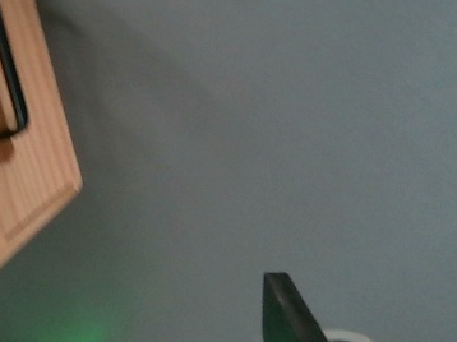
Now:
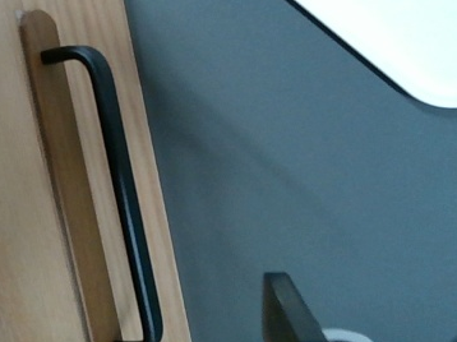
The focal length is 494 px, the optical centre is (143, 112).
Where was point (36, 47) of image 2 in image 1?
out of view
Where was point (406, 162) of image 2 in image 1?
[199, 25]
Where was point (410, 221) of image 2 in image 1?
[204, 64]
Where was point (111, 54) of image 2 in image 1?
out of view
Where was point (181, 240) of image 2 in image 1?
[66, 93]
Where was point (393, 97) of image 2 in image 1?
out of view
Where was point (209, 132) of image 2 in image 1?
[78, 13]
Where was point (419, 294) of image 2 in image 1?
[213, 113]
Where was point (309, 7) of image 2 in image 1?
out of view
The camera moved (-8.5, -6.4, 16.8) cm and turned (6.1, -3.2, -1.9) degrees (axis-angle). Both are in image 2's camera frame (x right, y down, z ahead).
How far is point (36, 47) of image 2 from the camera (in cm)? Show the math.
Same point in image 1: out of view, so can't triangulate
Depth ≈ 24.1 cm
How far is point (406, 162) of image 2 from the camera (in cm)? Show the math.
Same point in image 1: (199, 25)
Lens distortion: small
Without the rotation = (199, 25) rotated by (-6.1, 3.2, 1.9) degrees = (228, 80)
Disparity in x = 228 - 406 = -178 px
Pixels from centre = 228 - 143 = 85 px
Depth = (focal length × move right - pixels from centre × move ahead) / disparity = (494 × (-8.5) - 85 × 16.8) / (-178) = (-4199 - 1428) / (-178) = -5627 / (-178) = 31.6 cm
